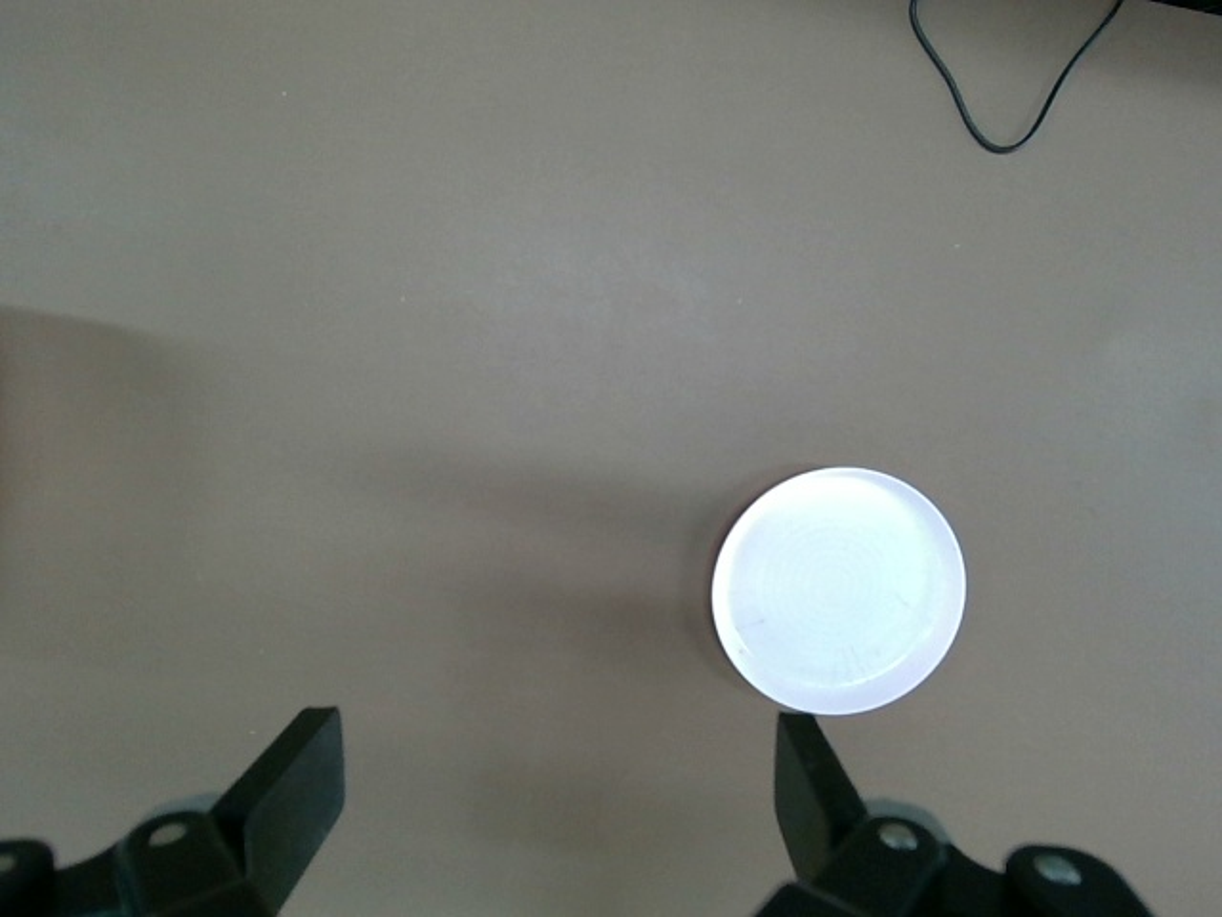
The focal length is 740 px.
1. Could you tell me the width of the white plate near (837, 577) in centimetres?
Approximately 18.6 centimeters
